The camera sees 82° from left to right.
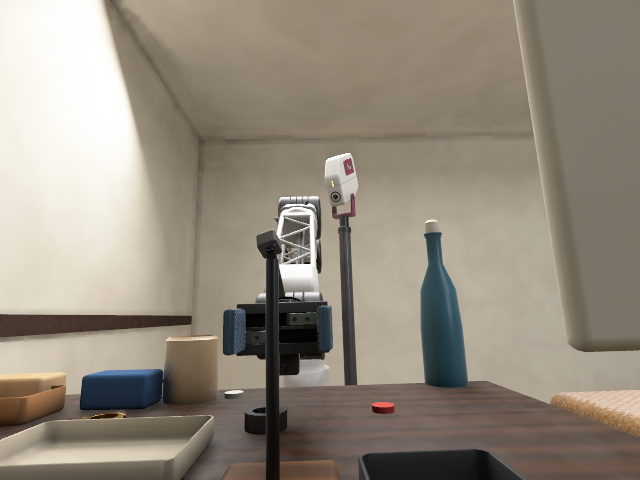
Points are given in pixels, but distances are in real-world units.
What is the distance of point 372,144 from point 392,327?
1.621 metres

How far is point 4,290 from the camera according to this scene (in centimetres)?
118.4

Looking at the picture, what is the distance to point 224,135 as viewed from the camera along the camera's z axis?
327.3cm

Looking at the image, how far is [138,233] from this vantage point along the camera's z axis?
6.951 feet

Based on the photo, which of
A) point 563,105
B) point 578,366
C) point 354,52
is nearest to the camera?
point 563,105

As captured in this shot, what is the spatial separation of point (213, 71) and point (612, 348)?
2673 millimetres

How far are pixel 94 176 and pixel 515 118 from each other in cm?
311.7

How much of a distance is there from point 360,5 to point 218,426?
210.6 cm

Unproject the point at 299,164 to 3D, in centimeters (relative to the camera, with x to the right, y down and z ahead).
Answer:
(-18.3, -67.4, 331.3)

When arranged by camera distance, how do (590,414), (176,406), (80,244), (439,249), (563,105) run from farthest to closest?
(80,244) > (590,414) > (439,249) > (176,406) > (563,105)

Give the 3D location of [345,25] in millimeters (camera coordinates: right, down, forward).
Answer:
(142, -1196, 2070)

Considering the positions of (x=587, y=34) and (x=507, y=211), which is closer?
(x=587, y=34)

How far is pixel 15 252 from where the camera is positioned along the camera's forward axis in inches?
48.47

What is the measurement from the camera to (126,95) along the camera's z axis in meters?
2.014

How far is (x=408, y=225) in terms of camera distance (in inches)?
126.86

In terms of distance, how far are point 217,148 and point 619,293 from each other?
3.448 metres

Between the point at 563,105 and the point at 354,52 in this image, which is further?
the point at 354,52

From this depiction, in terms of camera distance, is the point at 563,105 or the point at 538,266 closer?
the point at 563,105

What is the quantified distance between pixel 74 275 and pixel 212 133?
6.589ft

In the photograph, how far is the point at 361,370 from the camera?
9.748ft

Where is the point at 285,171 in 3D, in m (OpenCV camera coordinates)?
(-0.306, -0.608, 3.297)

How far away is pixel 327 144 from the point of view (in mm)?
3358

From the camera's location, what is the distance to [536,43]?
17.2 cm
